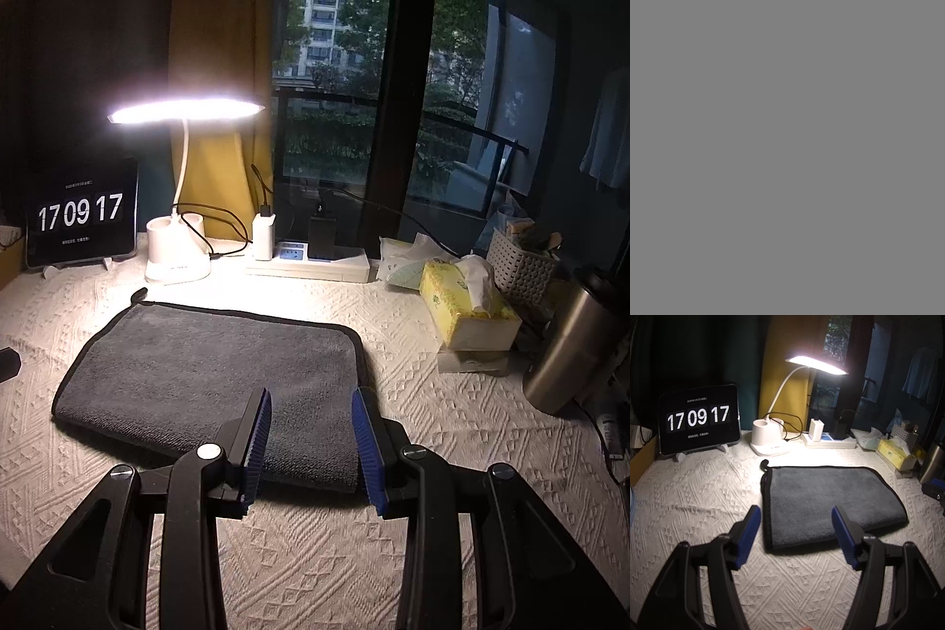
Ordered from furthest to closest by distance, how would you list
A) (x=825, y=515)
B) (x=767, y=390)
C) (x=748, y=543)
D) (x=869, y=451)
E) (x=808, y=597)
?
(x=869, y=451)
(x=767, y=390)
(x=825, y=515)
(x=808, y=597)
(x=748, y=543)

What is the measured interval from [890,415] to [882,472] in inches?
78.17

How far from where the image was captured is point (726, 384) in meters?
0.359

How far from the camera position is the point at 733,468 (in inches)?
13.08

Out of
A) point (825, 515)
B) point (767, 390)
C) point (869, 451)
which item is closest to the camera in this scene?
point (825, 515)

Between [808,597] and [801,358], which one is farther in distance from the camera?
[801,358]

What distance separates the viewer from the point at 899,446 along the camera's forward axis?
0.374 m

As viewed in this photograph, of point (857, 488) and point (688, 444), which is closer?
point (857, 488)

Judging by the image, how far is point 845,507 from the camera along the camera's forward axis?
0.864ft

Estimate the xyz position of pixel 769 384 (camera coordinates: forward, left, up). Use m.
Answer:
(0.373, 0.055, 0.252)

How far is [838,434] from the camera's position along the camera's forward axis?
461mm

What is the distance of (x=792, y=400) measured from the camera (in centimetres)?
40.5

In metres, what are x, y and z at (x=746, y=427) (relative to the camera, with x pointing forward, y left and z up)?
(0.482, 0.142, 0.153)

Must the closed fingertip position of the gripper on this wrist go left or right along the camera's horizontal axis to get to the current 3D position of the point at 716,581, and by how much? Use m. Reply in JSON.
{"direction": "left", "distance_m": 0.038}

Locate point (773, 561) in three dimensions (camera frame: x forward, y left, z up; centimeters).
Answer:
(18.5, 2.2, -12.7)

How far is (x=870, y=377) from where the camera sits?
1.767 m

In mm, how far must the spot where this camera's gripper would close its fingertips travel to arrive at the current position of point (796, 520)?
114

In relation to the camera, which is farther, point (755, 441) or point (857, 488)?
point (755, 441)

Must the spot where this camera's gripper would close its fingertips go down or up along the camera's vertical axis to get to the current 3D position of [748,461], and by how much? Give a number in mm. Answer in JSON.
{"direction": "up", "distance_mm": 61}

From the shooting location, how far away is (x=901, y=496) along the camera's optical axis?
0.312m

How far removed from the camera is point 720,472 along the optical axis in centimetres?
31.6

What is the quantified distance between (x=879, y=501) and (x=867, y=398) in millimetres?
2401

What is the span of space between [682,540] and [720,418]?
1.070ft

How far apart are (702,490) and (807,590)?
259 mm

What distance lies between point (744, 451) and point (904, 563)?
40.2 centimetres

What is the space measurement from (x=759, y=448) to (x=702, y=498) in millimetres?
206

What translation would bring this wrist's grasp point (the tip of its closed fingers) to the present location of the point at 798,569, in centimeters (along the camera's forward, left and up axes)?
(4.8, -0.8, -10.3)
